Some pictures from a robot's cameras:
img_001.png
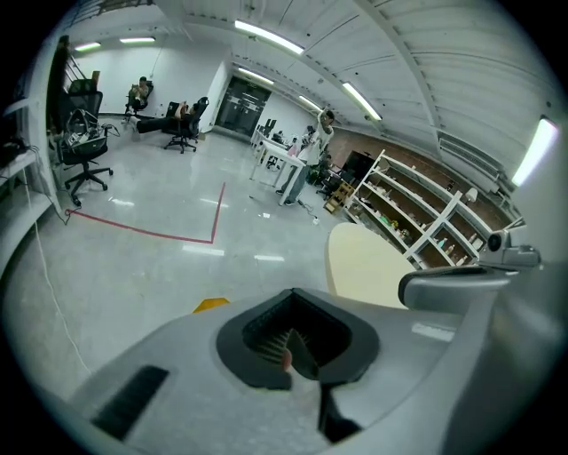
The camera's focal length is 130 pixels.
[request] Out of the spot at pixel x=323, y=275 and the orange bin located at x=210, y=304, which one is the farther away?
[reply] The spot at pixel x=323, y=275.
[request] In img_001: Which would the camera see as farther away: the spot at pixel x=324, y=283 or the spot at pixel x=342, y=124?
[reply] The spot at pixel x=342, y=124.
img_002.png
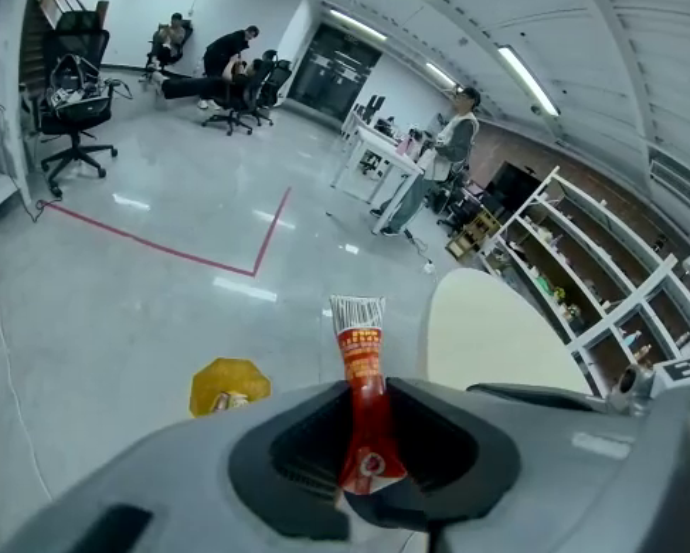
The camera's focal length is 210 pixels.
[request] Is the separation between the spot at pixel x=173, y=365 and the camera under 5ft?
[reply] Yes.
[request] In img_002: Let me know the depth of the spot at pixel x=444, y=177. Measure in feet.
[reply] About 6.0ft.
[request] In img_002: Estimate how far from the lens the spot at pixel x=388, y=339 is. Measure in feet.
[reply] About 4.1ft.
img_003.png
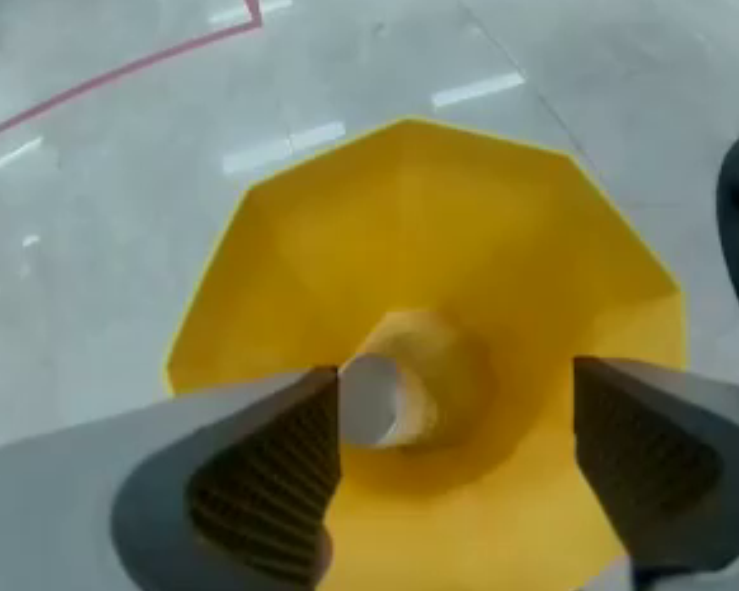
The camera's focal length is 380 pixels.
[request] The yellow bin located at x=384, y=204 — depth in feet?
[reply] About 0.8ft.
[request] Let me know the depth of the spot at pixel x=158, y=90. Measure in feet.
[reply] About 1.9ft.
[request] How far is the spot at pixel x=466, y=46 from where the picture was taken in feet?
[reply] About 1.8ft.
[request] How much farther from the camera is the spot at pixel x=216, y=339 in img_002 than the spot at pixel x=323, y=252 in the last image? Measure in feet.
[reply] 1.9ft.
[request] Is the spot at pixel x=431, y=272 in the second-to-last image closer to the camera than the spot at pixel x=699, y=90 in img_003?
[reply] No.
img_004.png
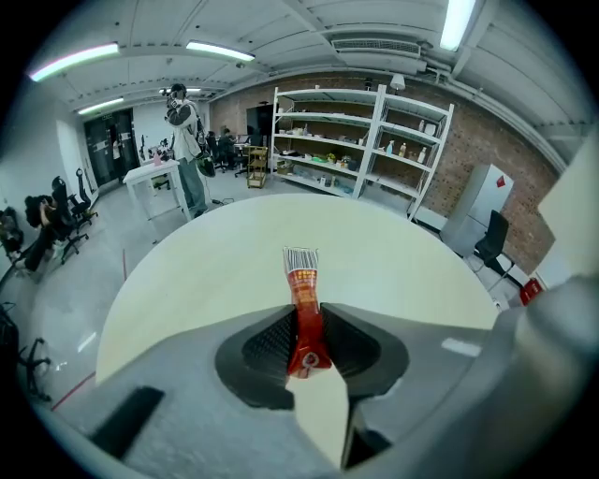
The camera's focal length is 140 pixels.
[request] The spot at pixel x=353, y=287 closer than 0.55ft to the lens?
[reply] No.
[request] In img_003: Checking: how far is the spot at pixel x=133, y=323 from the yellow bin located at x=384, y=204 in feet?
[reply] About 1.3ft.
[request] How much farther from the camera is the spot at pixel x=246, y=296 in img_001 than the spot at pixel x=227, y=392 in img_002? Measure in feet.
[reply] 0.6ft.
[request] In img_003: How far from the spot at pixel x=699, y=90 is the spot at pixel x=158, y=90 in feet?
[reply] About 3.4ft.
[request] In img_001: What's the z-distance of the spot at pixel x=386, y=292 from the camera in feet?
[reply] About 1.2ft.
